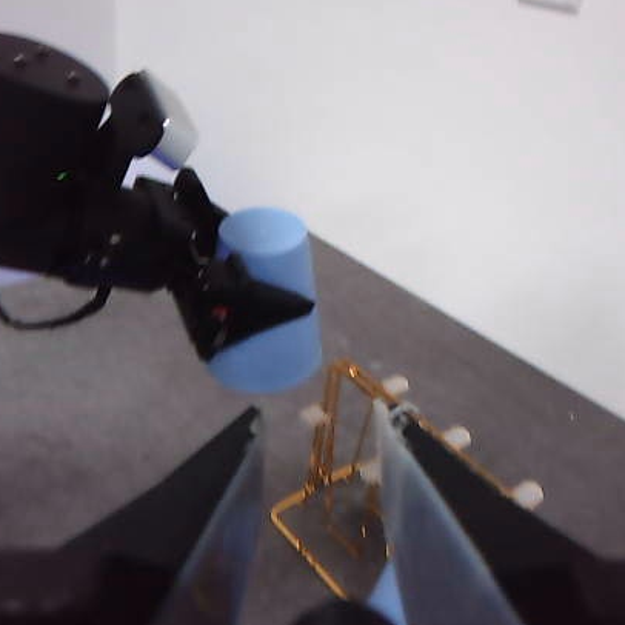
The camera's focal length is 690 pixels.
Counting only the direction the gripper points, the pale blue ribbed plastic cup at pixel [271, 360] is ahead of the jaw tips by 28 cm.
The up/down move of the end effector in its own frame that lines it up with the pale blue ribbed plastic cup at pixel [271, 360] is 13 cm down.
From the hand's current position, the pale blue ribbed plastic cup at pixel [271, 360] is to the left.
